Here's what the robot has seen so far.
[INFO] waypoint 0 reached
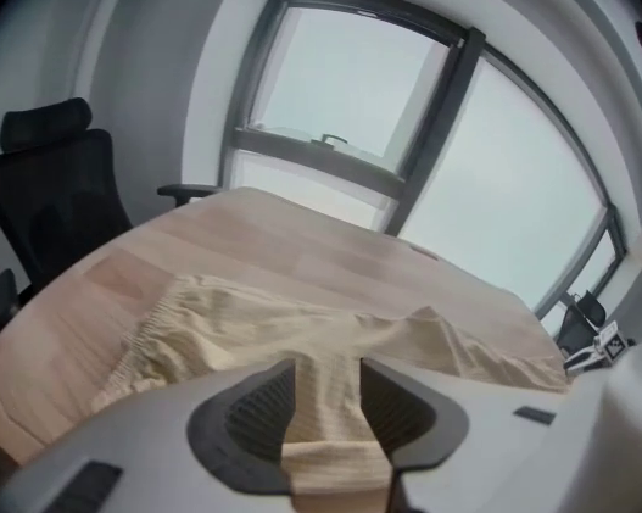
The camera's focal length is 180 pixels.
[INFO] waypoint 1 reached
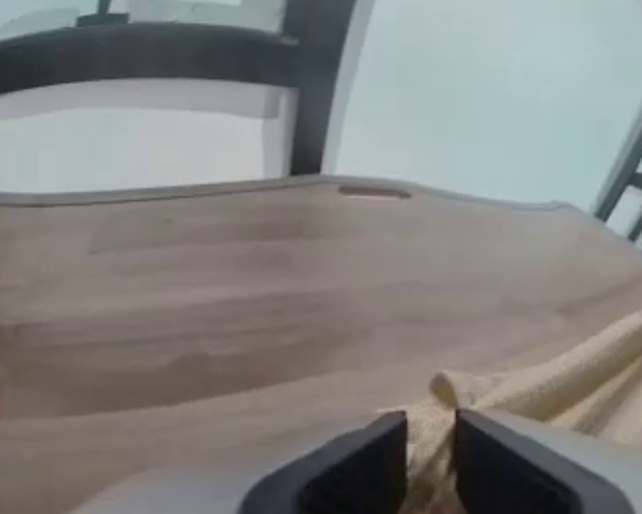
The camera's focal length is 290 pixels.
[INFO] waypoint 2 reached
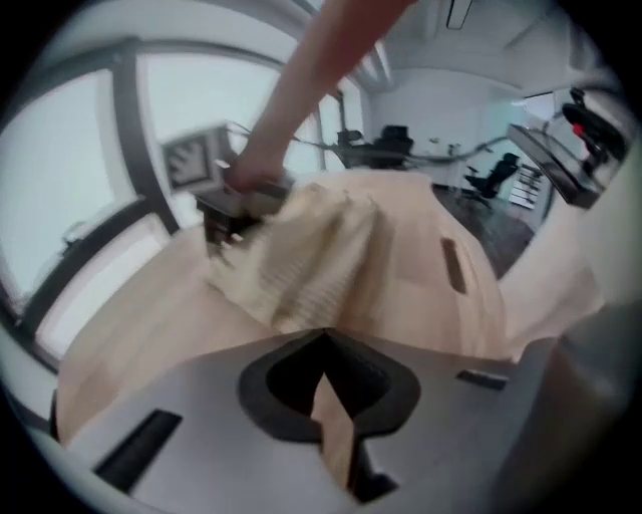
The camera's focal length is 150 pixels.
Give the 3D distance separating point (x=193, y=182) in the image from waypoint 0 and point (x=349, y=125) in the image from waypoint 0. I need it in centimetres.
~75.3 cm
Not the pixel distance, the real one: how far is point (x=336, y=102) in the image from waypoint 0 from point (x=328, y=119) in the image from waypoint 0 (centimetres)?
It's about 8.6 cm.
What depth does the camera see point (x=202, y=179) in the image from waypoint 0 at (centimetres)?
Roughly 75.8 cm from the viewpoint.
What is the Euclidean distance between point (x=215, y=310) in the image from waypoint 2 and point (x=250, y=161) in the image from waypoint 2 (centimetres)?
Roughly 19.1 cm in a straight line.
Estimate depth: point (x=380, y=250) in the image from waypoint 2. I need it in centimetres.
The depth is 20.6 cm.
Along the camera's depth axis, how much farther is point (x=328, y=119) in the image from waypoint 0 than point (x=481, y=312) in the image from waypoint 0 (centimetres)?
Point (x=328, y=119) in the image from waypoint 0 is 39.0 cm farther back.
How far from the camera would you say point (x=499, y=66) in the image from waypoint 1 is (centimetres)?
68.8 cm.
